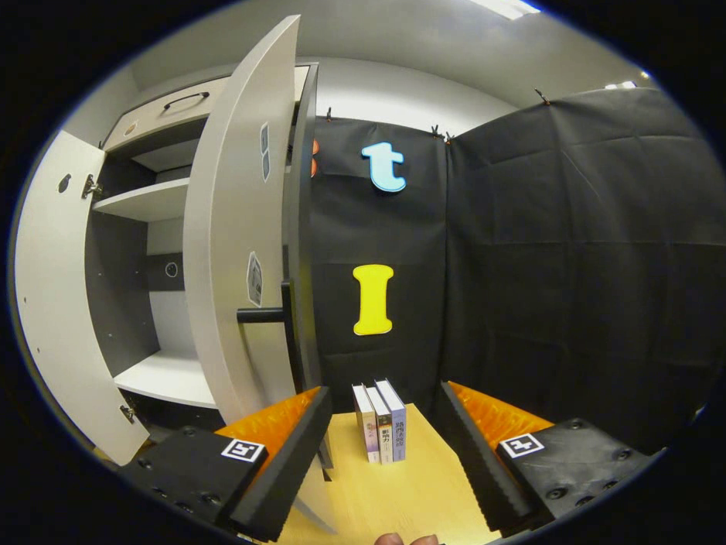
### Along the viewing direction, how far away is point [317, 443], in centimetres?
10.0 cm

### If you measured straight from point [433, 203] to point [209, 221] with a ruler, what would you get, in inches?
44.6 in

